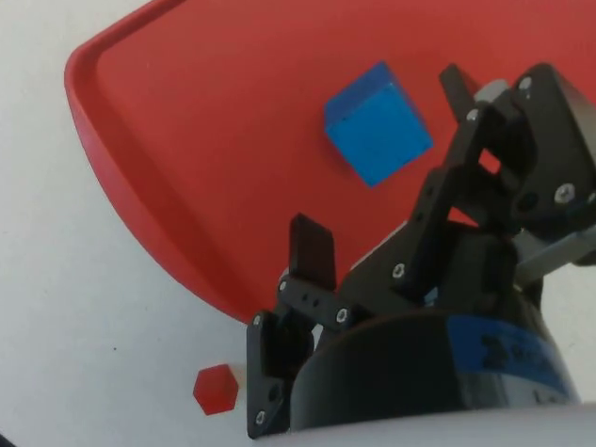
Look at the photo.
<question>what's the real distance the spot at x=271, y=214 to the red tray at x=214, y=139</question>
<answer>It comes to 7.1 cm.</answer>
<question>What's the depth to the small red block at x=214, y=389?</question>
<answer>Around 50.7 cm.</answer>
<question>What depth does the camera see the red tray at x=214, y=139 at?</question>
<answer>Around 40.9 cm.</answer>
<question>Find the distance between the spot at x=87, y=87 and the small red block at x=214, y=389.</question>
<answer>Just about 27.5 cm.</answer>
